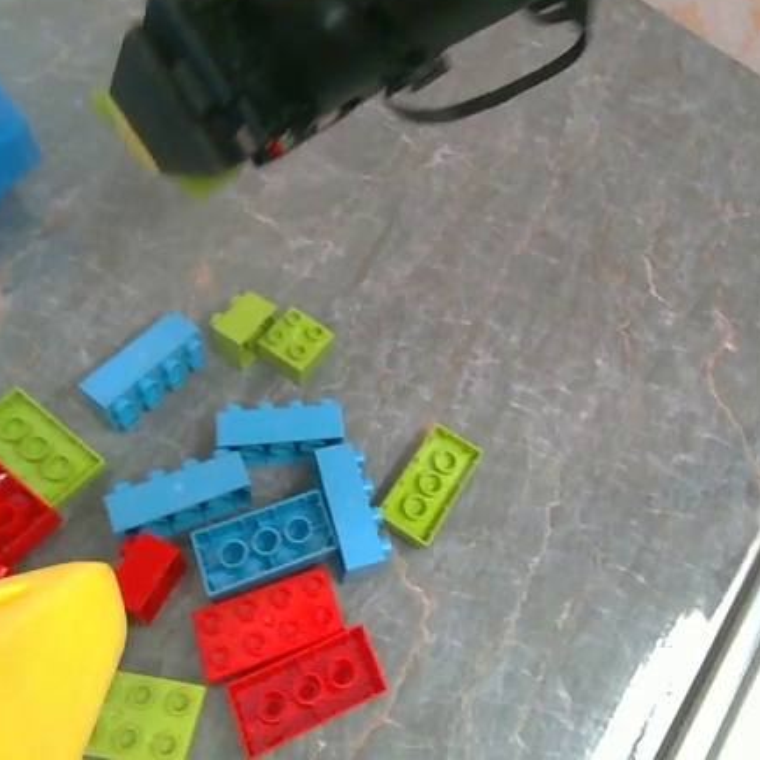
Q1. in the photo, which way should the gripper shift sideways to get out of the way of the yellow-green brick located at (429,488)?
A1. right

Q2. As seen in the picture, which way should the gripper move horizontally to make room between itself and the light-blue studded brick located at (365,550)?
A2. right

